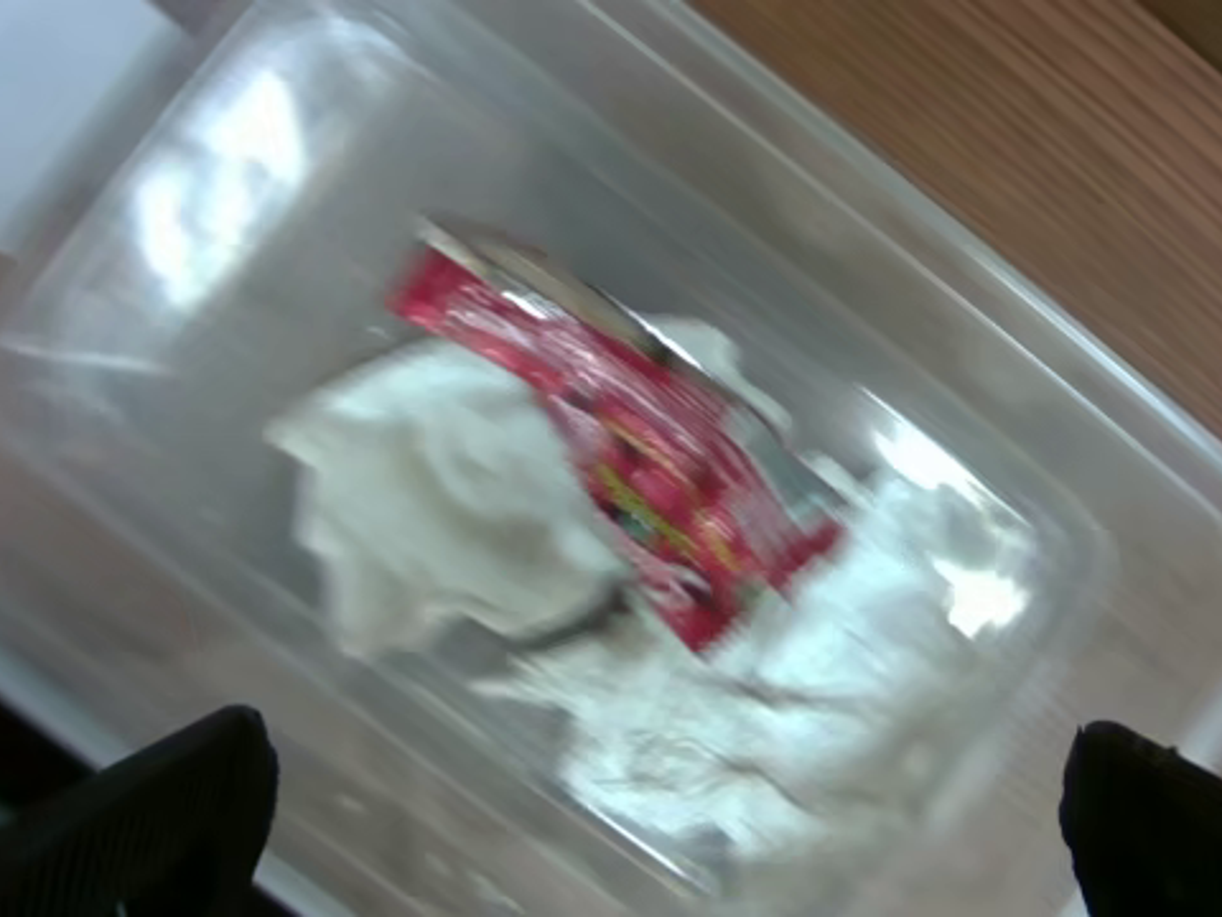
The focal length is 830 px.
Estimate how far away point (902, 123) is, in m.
0.274
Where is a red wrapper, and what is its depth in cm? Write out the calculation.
Location: (673, 447)
Edge pixels: (465, 233), (774, 589)
Size in pixels = sqrt((774 - 465)**2 + (589 - 233)**2) = 471 px
Actual size ~ 12.4 cm
Depth = focal length * actual size / size in pixels = 830 * 12.4 / 471 = 21.9 cm
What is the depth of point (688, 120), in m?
0.269
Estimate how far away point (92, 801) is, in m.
0.069
